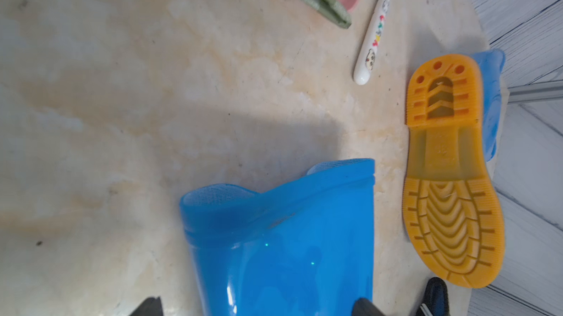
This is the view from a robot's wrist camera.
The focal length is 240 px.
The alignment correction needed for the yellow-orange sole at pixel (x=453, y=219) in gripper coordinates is 215 millimeters right and 70 millimeters down.
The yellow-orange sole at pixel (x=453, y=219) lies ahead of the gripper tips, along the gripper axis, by 136 millimeters.
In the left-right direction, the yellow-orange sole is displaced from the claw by 215 millimeters right.
